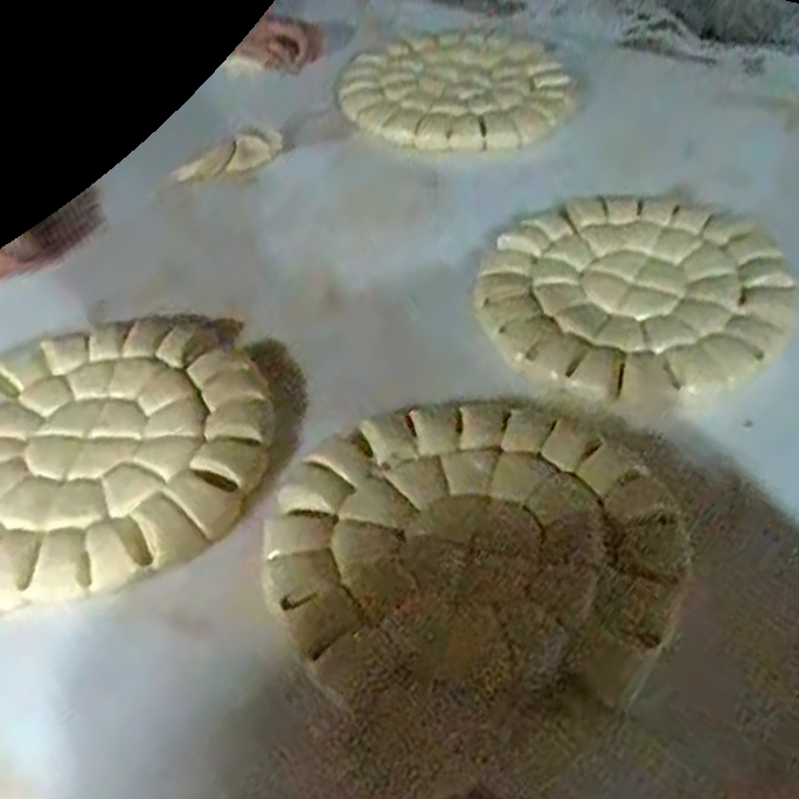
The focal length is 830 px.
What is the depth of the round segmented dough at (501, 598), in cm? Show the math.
Opposite edges: (263, 566), (691, 566)
Physical size ~ 30.2 cm
Apparent size = 691 - 263 = 428 px
Distance = focal length * physical size / apparent size = 830 * 30.2 / 428 = 58.6 cm
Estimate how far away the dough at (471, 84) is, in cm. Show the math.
Opposite edges: (336, 90), (578, 92)
Physical size ~ 30.0 cm
Apparent size = sqrt((578 - 336)**2 + (92 - 90)**2) = 242 px
Distance = focal length * physical size / apparent size = 830 * 30.0 / 242 = 102.9 cm
